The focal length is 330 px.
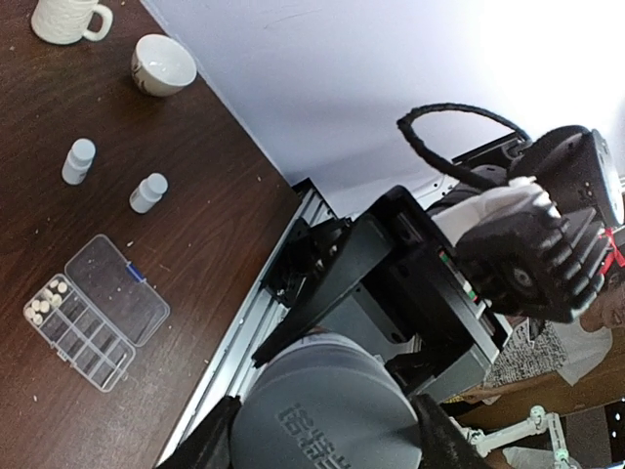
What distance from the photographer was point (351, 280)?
5.36 inches

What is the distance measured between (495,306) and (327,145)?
622mm

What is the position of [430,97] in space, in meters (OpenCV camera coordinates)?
(0.208, -0.283, 0.566)

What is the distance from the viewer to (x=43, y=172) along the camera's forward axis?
0.970ft

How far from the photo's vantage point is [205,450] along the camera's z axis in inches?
2.65

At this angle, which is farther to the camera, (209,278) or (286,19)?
(286,19)

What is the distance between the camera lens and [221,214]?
1.702ft

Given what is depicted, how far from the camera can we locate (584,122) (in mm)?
486

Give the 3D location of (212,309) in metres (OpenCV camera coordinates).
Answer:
(-0.155, 0.092, 0.444)

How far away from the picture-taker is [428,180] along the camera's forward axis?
0.671 m

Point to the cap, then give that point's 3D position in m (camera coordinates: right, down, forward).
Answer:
(327, 405), at (0.002, 0.041, 0.077)

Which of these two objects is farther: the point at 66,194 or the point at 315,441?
the point at 66,194

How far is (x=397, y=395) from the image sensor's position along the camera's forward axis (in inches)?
3.08

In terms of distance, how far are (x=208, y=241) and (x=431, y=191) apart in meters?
0.351

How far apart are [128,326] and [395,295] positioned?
319 mm

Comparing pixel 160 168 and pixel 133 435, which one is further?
pixel 160 168

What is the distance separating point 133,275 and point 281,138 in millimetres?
457

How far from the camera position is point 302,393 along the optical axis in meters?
0.078

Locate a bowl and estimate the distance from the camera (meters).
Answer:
(162, 64), 0.465 meters
